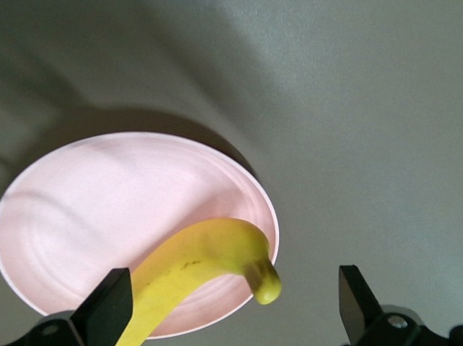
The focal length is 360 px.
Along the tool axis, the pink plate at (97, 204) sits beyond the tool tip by 9 cm.
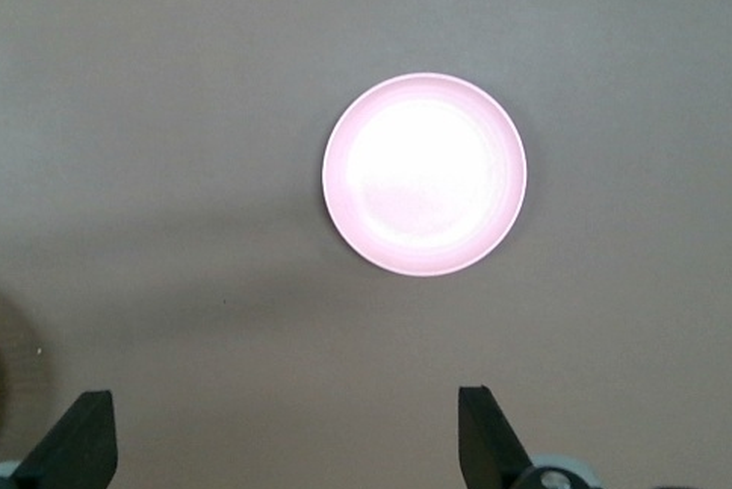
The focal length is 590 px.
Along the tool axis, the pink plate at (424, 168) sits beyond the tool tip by 43 cm.
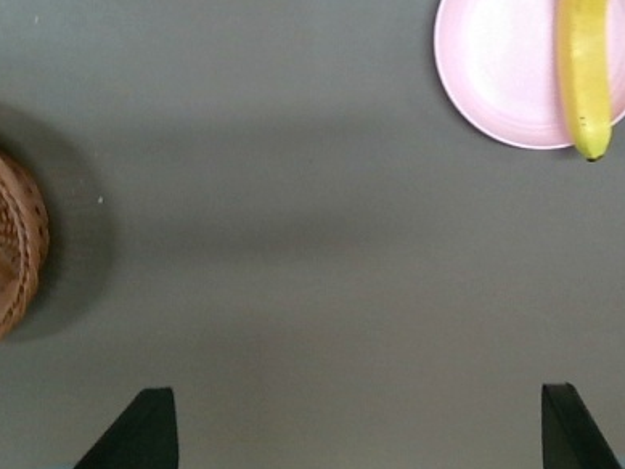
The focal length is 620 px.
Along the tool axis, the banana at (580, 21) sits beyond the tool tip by 37 cm.
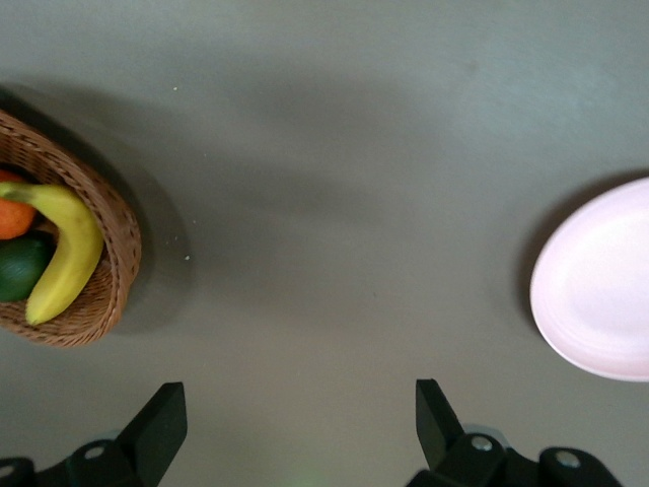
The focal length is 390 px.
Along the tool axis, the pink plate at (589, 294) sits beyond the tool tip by 20 cm.
